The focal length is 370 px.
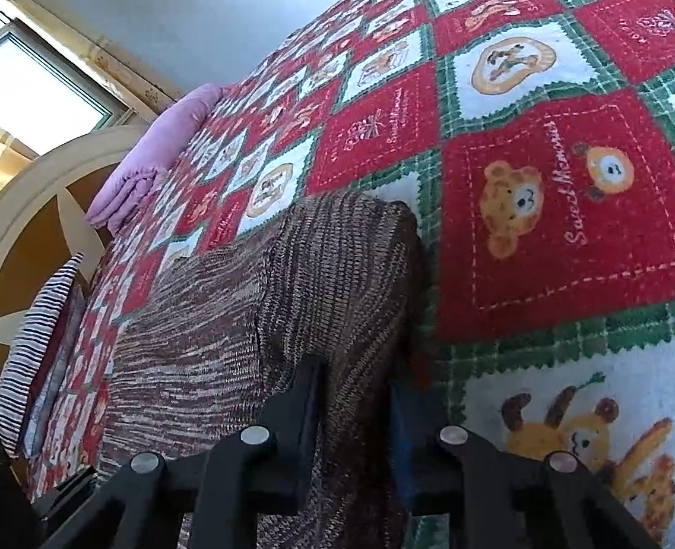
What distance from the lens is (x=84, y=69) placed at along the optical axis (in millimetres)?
1246

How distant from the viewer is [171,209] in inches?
22.32

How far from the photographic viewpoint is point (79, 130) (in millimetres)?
1380

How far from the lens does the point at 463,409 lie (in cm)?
9.5

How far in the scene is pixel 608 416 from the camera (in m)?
0.065

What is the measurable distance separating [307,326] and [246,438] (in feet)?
0.157

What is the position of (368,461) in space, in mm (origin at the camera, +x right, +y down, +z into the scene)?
(9, 53, 93)

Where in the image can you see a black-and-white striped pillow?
(31,362)

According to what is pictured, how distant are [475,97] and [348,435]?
16.0cm

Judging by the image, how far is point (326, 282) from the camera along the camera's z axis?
0.392 ft

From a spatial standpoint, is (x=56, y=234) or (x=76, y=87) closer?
(x=56, y=234)

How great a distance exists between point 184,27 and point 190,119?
117.6 cm

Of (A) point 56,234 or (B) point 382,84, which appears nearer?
(B) point 382,84

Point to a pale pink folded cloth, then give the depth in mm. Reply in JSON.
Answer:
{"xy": [156, 148], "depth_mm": 960}

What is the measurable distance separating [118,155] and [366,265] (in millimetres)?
1656

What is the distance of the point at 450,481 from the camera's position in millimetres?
63

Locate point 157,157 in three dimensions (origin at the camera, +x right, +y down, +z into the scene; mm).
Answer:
(-535, -344, 947)

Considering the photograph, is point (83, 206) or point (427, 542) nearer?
point (427, 542)

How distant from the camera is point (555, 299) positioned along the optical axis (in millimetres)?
91
